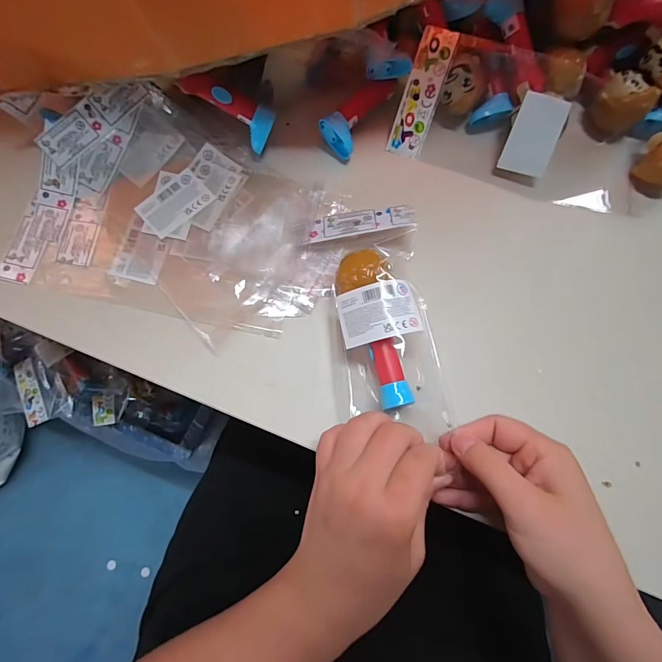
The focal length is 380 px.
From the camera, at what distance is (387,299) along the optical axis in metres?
0.268

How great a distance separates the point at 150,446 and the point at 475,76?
2.071 feet

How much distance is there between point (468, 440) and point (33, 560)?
1191 millimetres

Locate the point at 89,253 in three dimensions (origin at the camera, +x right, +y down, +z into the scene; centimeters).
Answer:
(-20.1, -6.5, 31.4)

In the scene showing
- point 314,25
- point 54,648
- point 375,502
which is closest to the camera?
point 375,502

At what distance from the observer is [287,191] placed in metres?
0.332

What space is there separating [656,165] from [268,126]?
33.8 centimetres

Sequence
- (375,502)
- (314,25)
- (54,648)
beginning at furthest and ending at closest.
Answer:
(54,648) > (314,25) > (375,502)

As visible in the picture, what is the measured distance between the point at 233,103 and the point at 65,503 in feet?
3.484

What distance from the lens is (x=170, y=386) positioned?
0.936 ft

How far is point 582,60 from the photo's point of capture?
1.060ft

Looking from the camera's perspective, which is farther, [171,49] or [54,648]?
[54,648]

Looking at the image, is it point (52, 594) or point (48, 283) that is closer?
point (48, 283)

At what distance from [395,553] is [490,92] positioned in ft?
1.245

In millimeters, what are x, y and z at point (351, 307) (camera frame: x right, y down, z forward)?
(15, -17, 273)

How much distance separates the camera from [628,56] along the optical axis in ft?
1.098

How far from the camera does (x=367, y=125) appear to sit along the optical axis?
346mm

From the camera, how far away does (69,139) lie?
0.314 meters

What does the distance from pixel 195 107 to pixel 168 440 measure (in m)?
0.469

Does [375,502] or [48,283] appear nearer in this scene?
[375,502]

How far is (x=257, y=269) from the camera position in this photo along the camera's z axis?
31.8 cm

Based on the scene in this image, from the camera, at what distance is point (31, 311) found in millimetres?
299

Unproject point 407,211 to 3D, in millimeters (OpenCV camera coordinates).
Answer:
(63, -99, 313)
